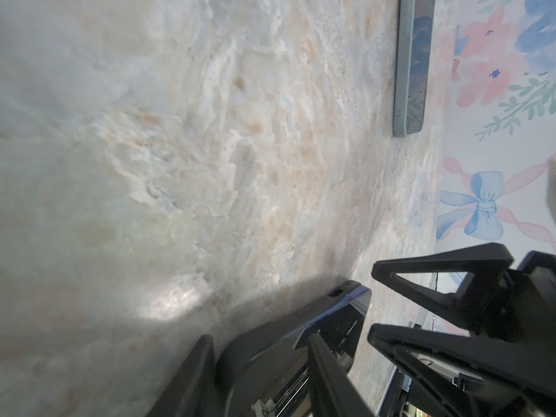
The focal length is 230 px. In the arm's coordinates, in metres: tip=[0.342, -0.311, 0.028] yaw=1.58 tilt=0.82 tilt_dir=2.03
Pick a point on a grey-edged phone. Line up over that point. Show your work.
Grey-edged phone: pixel (412, 65)
Spot straight below the gripper: (245, 339)
Offset right in the image ≈ 0.193 m
Offset up in the image ≈ 0.157 m
Image right, in the arm's axes = (cos(yaw), sin(yaw)) = (cos(1.58), sin(1.58)) = (-0.009, 1.000)
Image up, in the arm's axes = (-sin(yaw), cos(yaw)) = (-1.000, -0.009)
Move = offset right · image right + offset up · image up = 0.193 · (-0.009, 1.000) + 0.157 · (-1.000, -0.009) = (-0.159, 0.192) m
Goal = tip + move = (0.342, -0.311) + (-0.159, 0.192) = (0.183, -0.119) m
Distance to move = √((-0.159)² + 0.192²) = 0.249 m
Already lined up (within 0.02 m)? 0.249 ≥ 0.02, so no
